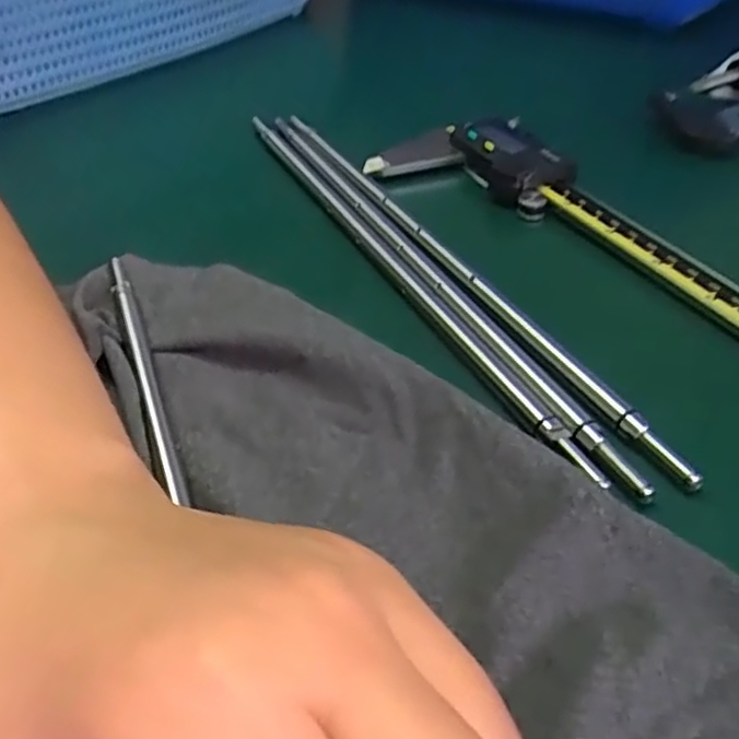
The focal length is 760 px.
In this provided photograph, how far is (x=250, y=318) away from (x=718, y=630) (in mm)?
164

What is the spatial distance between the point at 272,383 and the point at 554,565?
0.105 meters

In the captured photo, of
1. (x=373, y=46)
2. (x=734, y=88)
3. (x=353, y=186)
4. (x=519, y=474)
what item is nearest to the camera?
(x=519, y=474)

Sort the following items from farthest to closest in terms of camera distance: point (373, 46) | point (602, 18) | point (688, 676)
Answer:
point (373, 46) > point (602, 18) > point (688, 676)

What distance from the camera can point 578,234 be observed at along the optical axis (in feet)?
0.955

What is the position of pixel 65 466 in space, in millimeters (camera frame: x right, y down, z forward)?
(-63, 20, 158)

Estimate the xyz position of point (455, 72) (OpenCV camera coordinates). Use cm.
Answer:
(6.8, -23.4, 60.3)

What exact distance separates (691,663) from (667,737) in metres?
0.017

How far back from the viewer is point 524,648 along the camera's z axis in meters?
0.161

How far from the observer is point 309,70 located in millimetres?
534

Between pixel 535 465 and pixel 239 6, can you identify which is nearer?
pixel 535 465

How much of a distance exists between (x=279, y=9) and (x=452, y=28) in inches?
5.14

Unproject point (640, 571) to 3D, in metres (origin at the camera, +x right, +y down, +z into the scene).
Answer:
(0.062, 0.046, 0.172)

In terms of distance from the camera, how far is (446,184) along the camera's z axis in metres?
0.341

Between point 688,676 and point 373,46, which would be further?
point 373,46

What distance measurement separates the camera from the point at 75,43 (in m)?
0.427

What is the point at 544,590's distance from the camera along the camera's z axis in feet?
0.550

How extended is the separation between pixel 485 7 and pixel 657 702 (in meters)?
0.478

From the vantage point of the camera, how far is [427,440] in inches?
8.18

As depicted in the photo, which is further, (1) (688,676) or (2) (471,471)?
(2) (471,471)

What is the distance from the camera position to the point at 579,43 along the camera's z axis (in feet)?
1.652

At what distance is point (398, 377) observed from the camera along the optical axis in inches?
8.66
